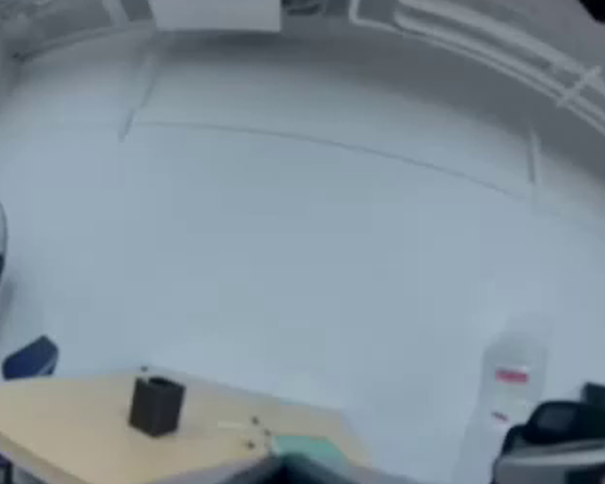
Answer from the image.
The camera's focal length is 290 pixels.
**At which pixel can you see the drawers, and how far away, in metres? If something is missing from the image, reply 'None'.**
None

**Can you see the holder? Answer yes or no.**
Yes

